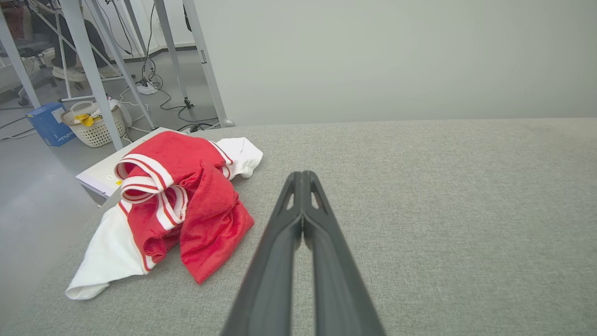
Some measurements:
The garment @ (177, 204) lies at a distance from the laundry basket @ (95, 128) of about 109 centimetres.
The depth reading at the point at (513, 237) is 22 centimetres.
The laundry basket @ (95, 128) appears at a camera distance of 99 centimetres.
